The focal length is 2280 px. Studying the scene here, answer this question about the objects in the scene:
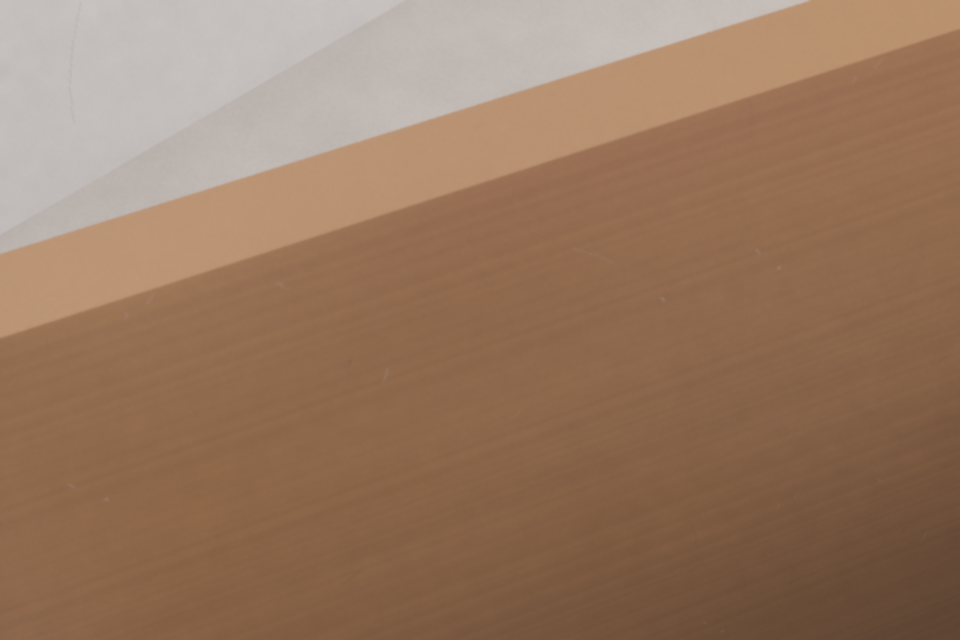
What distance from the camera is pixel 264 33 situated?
0.608 m

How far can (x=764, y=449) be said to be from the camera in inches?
15.13

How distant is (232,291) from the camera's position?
0.975ft

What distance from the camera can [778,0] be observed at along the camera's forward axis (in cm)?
64.0

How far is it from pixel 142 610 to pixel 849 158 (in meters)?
0.125

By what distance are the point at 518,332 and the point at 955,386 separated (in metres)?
0.101

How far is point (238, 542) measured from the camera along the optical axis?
0.341 metres

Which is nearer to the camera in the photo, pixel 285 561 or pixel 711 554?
pixel 285 561

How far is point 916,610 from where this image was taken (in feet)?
1.500

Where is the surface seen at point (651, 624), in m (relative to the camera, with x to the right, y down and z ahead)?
(0.031, 0.055, 0.415)

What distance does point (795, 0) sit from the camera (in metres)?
0.640

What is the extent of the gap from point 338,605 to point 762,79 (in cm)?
11.3

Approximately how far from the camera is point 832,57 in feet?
1.037

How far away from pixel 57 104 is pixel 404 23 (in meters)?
0.110

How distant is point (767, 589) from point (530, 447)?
0.088 meters

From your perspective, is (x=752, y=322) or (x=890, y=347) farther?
(x=890, y=347)

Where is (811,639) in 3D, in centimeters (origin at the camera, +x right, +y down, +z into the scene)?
(6.5, 6.3, 44.7)

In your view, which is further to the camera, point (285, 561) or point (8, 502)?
point (285, 561)

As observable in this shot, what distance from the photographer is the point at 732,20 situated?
63.5 cm

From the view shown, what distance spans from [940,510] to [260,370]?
0.167m

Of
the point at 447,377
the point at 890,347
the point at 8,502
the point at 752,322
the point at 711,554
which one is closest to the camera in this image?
the point at 8,502

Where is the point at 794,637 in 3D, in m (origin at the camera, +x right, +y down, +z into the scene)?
(0.061, 0.062, 0.443)

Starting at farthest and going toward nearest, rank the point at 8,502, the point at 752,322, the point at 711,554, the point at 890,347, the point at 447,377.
the point at 711,554 > the point at 890,347 > the point at 752,322 > the point at 447,377 > the point at 8,502
